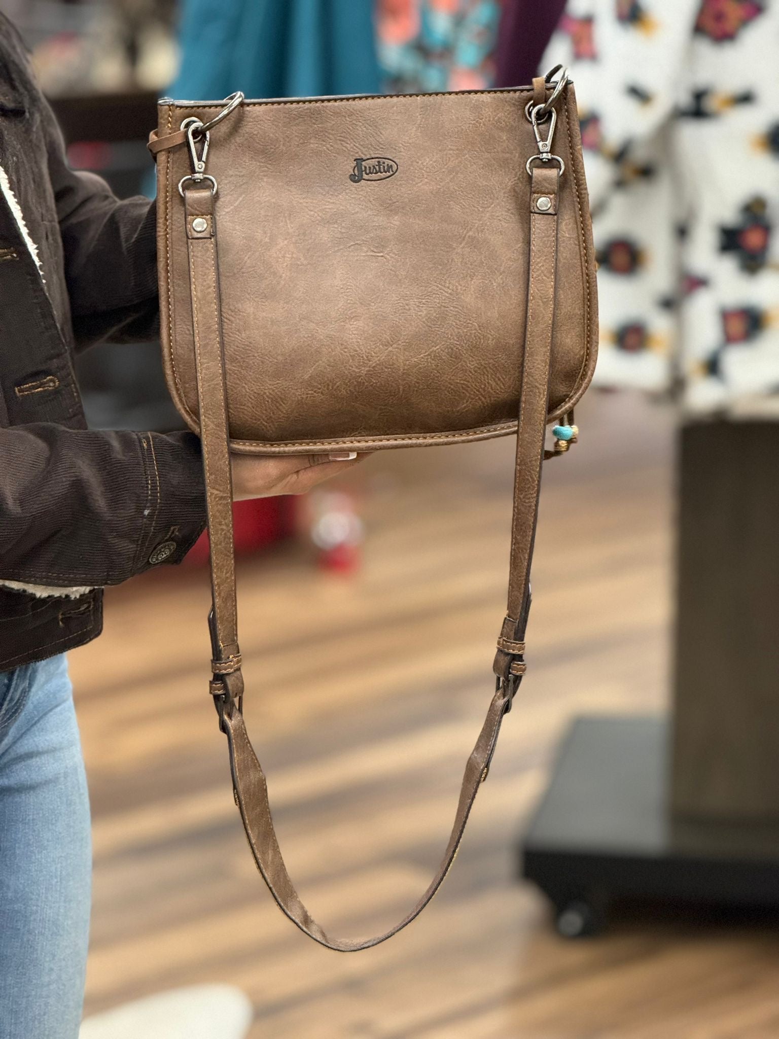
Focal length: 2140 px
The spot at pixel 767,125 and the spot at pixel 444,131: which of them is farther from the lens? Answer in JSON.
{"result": "spot at pixel 767,125"}
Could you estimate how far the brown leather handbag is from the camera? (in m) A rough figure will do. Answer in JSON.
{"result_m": 1.3}
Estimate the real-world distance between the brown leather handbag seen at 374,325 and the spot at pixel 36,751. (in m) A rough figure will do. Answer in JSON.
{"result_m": 0.4}
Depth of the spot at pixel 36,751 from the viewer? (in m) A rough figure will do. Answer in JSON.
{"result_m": 1.4}
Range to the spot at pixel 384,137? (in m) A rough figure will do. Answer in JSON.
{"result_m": 1.3}
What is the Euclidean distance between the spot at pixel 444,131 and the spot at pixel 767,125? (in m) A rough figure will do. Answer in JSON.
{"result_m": 0.7}
